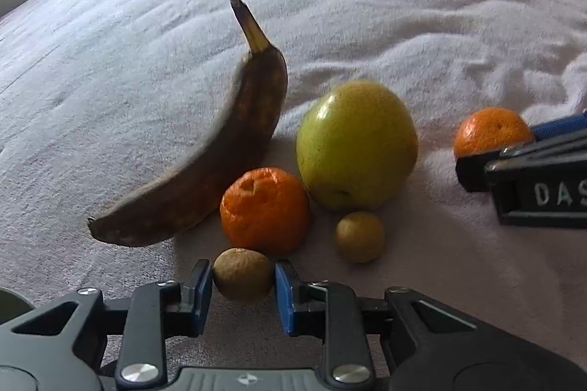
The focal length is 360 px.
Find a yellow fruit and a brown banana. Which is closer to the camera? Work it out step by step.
Yellow fruit: at (359, 232), depth ≈ 16.0 cm
Brown banana: at (176, 201), depth ≈ 19.1 cm
Compare the depths: 16.0 < 19.1
Answer: yellow fruit
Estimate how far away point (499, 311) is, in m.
0.130
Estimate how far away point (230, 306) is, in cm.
17.5
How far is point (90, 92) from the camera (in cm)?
36.2
